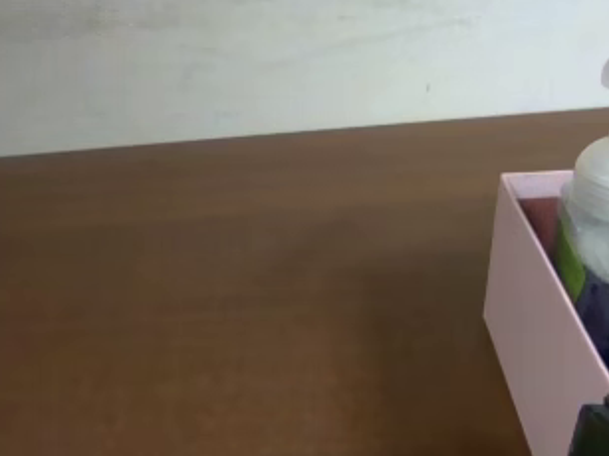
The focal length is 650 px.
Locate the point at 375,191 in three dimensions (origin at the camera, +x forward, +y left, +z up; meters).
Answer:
(0.522, -0.056, 0.030)

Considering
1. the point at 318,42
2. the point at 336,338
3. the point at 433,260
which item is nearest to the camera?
the point at 336,338

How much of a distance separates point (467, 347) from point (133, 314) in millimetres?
202

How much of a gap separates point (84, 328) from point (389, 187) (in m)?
0.263

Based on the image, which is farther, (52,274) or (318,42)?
(318,42)

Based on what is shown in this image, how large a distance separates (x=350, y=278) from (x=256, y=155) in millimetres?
207

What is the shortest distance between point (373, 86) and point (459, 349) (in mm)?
322

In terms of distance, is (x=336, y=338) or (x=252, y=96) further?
(x=252, y=96)

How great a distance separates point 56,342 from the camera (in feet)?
1.258

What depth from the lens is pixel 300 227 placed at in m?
0.481

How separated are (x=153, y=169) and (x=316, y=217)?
17.4cm

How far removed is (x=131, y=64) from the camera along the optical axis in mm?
585

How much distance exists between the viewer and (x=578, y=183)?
10.71 inches

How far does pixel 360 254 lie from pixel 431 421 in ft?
0.486

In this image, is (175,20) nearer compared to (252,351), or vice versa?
(252,351)

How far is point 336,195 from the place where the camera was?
519 mm

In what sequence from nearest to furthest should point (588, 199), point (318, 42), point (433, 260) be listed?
point (588, 199) < point (433, 260) < point (318, 42)

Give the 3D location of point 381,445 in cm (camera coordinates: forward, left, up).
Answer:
(30.9, -3.6, -10.2)

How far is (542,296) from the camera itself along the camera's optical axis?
0.282 metres

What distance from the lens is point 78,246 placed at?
475 mm

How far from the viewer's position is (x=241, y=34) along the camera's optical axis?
57.9cm

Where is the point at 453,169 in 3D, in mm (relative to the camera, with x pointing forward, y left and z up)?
(544, -122, 49)

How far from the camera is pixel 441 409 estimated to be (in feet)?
1.072
